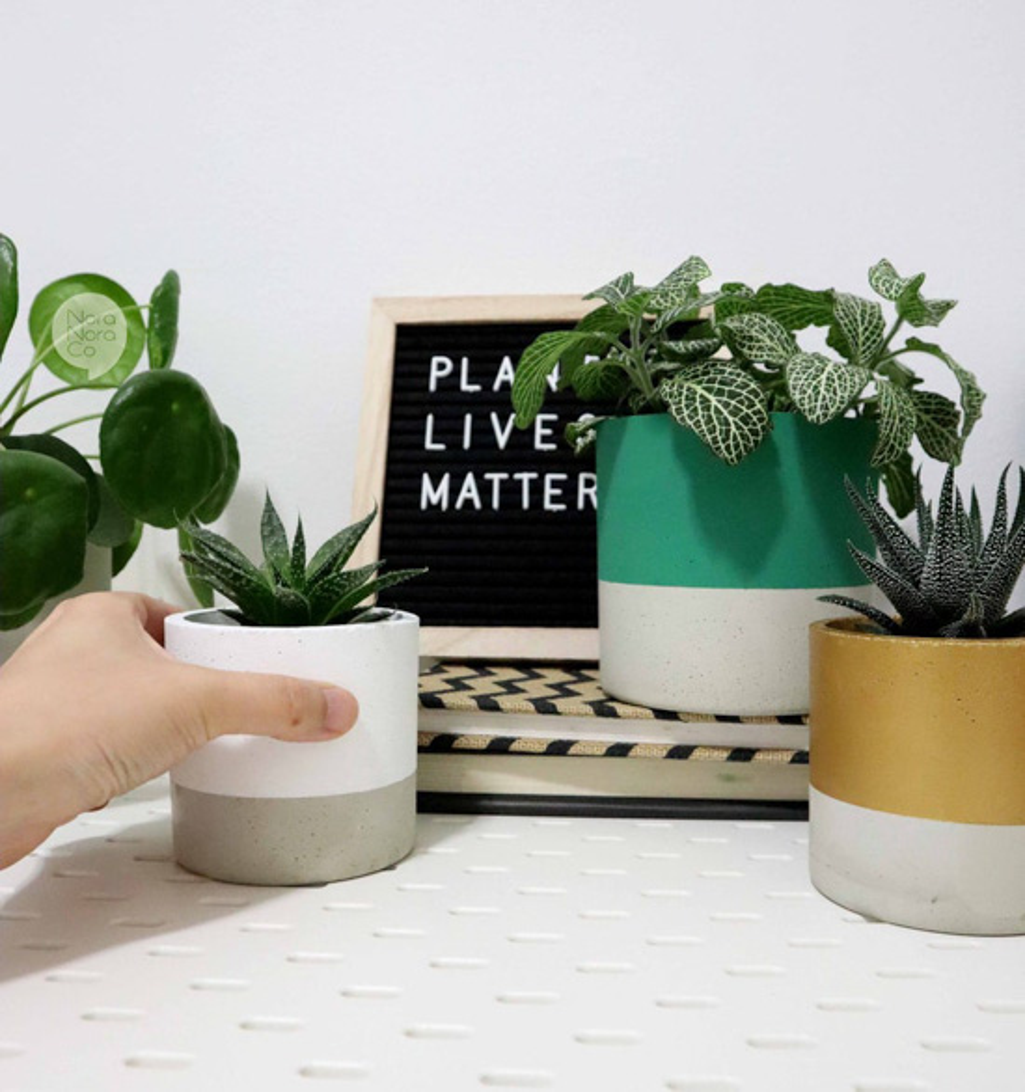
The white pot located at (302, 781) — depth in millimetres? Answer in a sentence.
The white pot located at (302, 781) is at a depth of 422 millimetres.
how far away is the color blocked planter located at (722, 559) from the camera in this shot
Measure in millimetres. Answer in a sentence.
Looking through the camera, the color blocked planter located at (722, 559) is about 479 millimetres away.
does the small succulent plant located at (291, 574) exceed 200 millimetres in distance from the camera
Yes
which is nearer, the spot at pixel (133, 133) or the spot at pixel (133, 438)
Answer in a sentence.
Measured from the camera, the closer of the spot at pixel (133, 133) and the spot at pixel (133, 438) is the spot at pixel (133, 438).
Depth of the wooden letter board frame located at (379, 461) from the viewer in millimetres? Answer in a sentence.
Looking through the camera, the wooden letter board frame located at (379, 461) is about 603 millimetres away.
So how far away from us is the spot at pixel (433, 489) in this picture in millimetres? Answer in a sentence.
The depth of the spot at pixel (433, 489) is 600 millimetres.
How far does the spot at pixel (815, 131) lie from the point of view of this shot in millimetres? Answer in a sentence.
The estimated depth of the spot at pixel (815, 131) from the camera is 614 millimetres.
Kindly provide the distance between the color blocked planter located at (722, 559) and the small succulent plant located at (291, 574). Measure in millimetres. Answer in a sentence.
The Euclidean distance from the color blocked planter located at (722, 559) to the small succulent plant located at (291, 574) measures 150 millimetres.
